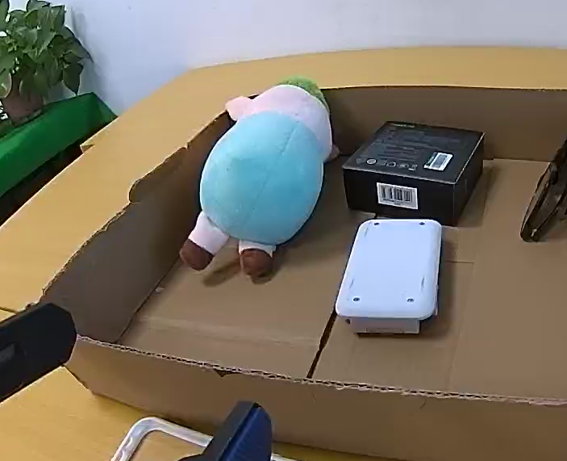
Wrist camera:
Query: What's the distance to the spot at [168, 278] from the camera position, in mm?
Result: 430 mm.
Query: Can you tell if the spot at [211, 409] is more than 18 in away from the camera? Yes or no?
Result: No.
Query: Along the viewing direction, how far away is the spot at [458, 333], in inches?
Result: 11.8 in.
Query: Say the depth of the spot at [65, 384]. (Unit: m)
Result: 0.364 m.
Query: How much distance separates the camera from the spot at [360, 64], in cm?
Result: 88.0 cm.
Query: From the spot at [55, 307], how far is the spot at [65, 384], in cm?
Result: 27.7 cm.
